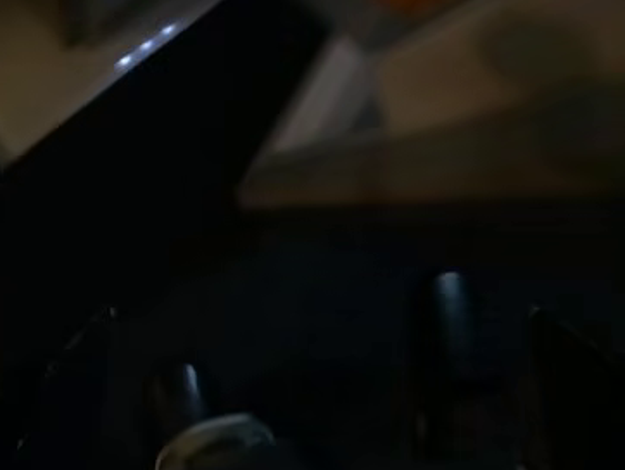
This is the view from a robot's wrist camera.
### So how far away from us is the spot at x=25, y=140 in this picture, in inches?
Roughly 22.7 in.

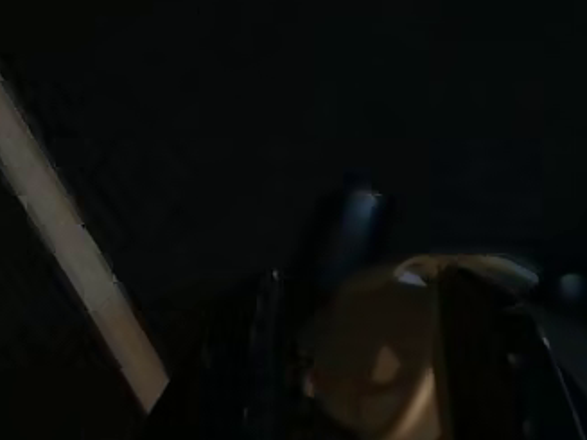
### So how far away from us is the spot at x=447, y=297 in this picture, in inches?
Roughly 4.1 in.

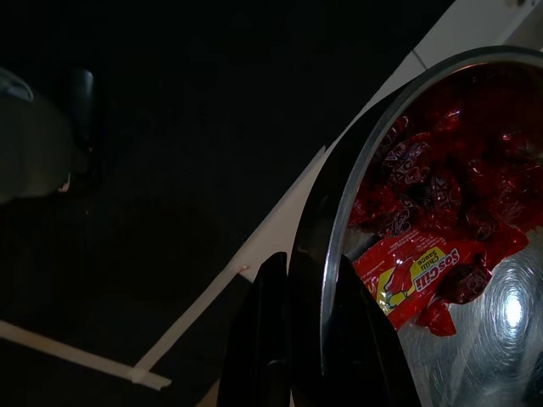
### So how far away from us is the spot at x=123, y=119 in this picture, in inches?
Roughly 21.8 in.

